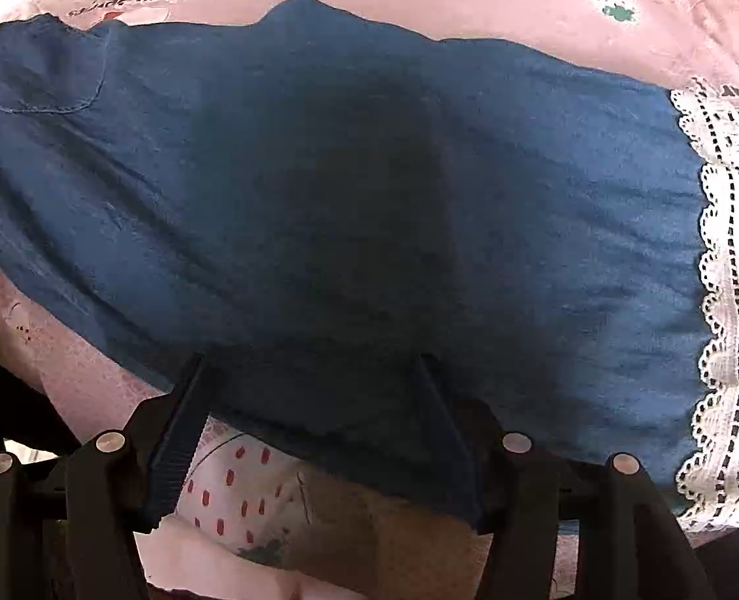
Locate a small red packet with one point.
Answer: Not in view
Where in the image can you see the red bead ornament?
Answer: No red bead ornament in view
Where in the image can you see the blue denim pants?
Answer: column 316, row 174
